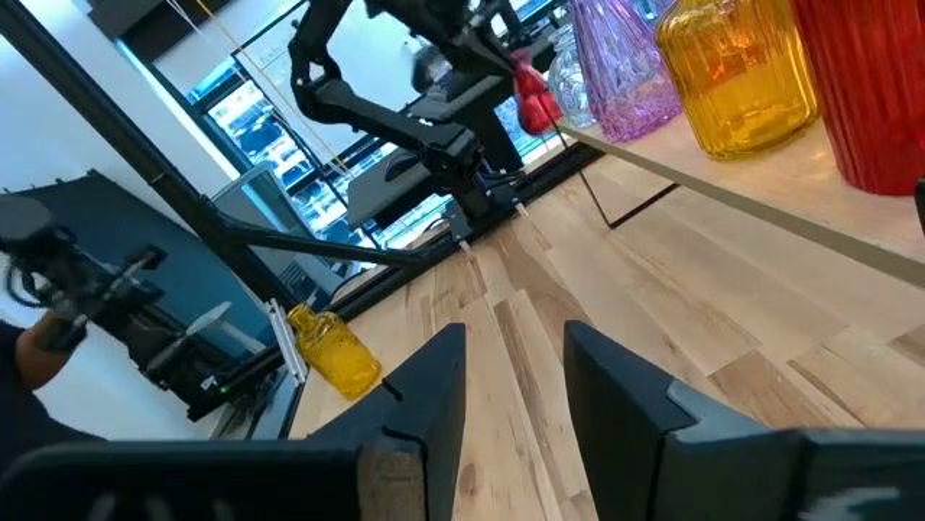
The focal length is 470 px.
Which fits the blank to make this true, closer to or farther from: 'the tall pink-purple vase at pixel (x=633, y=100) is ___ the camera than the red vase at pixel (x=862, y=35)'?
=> farther from
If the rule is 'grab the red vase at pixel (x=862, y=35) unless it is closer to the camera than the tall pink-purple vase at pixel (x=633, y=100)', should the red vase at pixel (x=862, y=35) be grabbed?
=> no
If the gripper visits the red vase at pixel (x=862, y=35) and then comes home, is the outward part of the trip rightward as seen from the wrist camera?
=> yes
